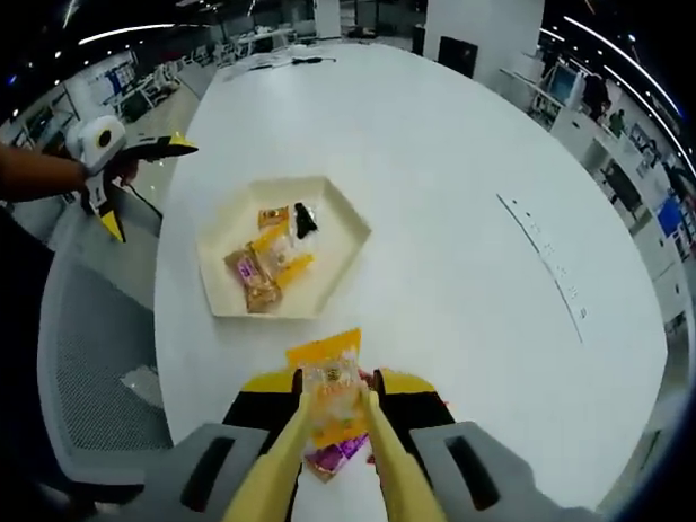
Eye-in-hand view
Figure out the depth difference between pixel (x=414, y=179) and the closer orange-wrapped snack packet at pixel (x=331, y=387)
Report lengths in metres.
0.238 m
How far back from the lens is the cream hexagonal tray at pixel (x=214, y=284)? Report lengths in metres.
0.249 m
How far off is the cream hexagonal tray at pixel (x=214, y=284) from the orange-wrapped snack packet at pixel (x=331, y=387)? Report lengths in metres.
0.200 m
